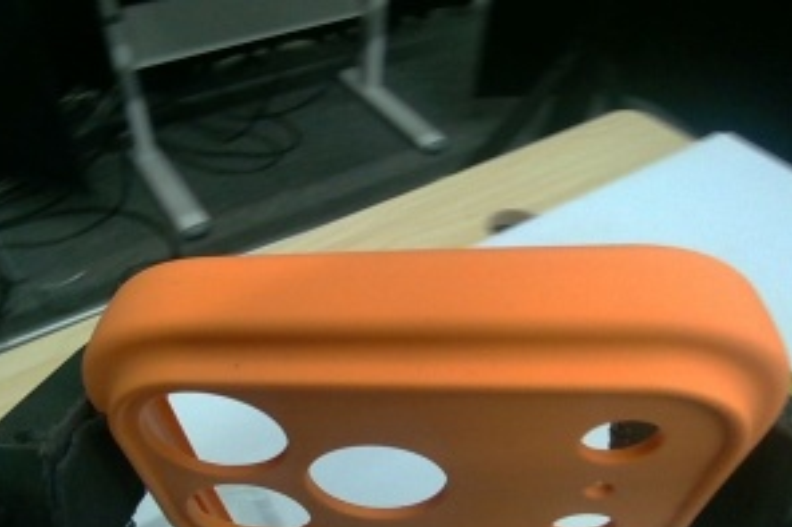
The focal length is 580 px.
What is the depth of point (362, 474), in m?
0.325
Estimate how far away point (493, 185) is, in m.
0.529
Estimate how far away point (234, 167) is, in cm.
168.3
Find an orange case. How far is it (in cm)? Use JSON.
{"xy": [456, 354], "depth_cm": 5.7}
